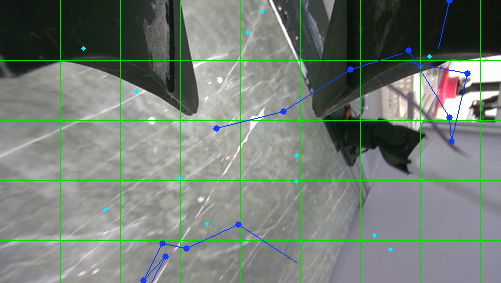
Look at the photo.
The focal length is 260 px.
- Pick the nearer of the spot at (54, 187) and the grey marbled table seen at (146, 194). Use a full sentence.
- Of the spot at (54, 187) and the grey marbled table seen at (146, 194), the lower depth value goes to the spot at (54, 187).
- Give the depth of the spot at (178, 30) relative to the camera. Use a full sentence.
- The picture puts the spot at (178, 30) at a depth of 10.4 centimetres.
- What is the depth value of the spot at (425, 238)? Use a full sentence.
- As far as I can tell, the spot at (425, 238) is 61.5 centimetres from the camera.
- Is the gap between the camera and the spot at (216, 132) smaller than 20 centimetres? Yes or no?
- No
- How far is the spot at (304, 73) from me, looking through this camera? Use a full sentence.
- As far as I can tell, the spot at (304, 73) is 42.1 centimetres from the camera.
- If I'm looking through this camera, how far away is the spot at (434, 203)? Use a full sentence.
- From the viewpoint of this photo, the spot at (434, 203) is 65.2 centimetres away.
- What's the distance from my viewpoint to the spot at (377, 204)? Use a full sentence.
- The spot at (377, 204) lies at roughly 72.1 centimetres from the camera.
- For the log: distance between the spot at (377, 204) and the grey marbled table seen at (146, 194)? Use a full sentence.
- Measured in 3D, the distance from the spot at (377, 204) to the grey marbled table seen at (146, 194) is 67.7 centimetres.
